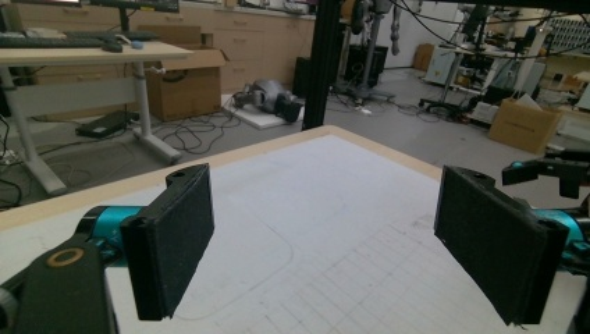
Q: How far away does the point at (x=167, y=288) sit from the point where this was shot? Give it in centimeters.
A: 6.8 cm.
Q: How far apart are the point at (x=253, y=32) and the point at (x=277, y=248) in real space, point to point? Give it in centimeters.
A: 295.1 cm.
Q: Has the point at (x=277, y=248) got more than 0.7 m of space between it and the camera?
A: No.
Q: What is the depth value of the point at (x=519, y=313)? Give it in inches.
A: 2.6 in.
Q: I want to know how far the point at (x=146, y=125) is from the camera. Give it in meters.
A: 1.861 m.
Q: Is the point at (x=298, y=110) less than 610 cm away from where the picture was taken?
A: Yes.
